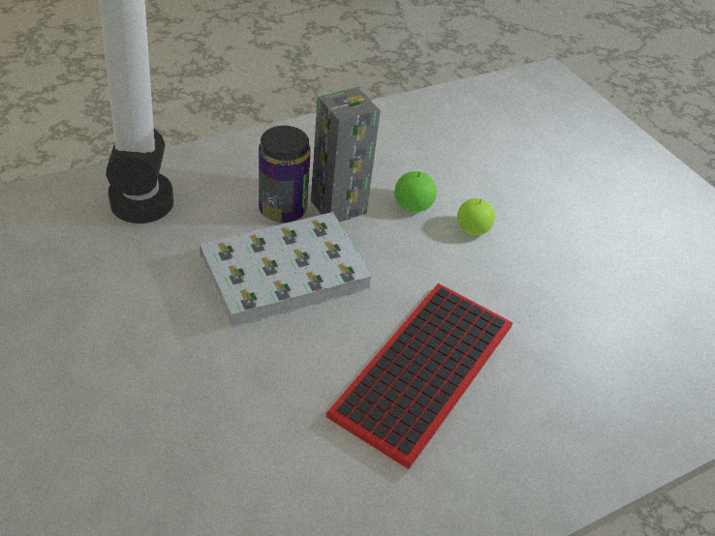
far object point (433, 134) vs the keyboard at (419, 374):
point (433, 134)
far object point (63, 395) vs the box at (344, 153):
the box at (344, 153)
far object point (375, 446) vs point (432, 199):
point (432, 199)
